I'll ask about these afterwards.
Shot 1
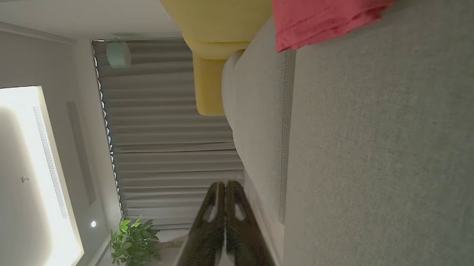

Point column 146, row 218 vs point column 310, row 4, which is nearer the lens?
point column 310, row 4

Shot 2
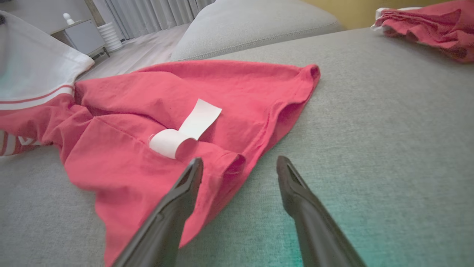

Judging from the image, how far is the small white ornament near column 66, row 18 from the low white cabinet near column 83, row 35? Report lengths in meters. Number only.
0.36

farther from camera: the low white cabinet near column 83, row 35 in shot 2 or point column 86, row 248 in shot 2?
low white cabinet near column 83, row 35 in shot 2

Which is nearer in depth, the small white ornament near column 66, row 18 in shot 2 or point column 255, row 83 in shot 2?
point column 255, row 83 in shot 2

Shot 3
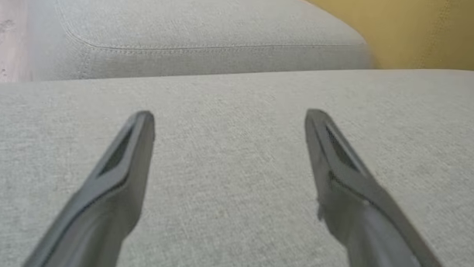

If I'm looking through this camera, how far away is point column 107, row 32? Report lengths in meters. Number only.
0.48

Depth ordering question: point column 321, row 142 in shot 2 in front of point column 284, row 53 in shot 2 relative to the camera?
yes

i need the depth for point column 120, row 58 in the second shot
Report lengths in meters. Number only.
2.20

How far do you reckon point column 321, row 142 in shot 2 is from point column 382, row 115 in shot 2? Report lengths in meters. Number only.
0.06

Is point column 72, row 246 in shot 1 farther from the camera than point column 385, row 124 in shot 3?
yes

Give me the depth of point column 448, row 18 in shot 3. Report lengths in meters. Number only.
0.63

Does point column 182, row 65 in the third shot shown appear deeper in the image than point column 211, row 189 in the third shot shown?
yes

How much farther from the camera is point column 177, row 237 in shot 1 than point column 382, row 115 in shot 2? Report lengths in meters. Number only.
3.43

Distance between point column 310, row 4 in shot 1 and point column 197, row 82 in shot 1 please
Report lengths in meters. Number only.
2.66

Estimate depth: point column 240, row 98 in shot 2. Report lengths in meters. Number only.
0.19

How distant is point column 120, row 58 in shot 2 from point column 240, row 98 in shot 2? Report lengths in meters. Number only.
2.69

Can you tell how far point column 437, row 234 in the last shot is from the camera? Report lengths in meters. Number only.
0.20

